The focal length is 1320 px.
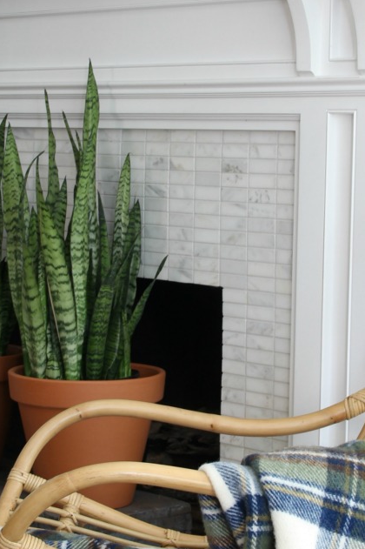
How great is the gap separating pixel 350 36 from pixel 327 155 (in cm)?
22

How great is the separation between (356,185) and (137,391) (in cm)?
60

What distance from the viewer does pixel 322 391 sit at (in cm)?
246

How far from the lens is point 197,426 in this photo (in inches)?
76.5

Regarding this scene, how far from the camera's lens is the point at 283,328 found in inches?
101

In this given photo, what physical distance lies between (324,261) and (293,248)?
0.35 feet

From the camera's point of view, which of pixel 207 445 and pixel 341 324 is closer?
pixel 341 324

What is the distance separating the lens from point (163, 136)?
2798mm

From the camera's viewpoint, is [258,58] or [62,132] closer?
[258,58]

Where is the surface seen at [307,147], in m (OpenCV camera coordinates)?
(0.23, -0.24, 2.45)

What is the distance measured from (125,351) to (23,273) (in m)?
0.27

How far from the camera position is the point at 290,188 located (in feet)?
8.34

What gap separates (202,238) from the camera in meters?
2.75

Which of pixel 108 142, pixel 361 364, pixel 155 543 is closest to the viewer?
pixel 155 543

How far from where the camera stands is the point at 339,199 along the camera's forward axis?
2430 mm

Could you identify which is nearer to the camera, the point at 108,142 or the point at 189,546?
the point at 189,546

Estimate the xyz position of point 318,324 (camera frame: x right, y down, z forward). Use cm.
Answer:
(25, 9, 246)

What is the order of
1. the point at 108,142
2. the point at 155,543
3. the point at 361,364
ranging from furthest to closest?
1. the point at 108,142
2. the point at 361,364
3. the point at 155,543

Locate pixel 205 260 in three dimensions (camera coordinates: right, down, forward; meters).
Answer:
(0.05, -0.03, 2.74)

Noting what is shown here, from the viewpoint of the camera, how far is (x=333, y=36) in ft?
7.85

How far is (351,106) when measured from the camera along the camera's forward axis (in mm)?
2369

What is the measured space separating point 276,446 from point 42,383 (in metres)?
0.48

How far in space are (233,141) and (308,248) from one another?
1.02 feet
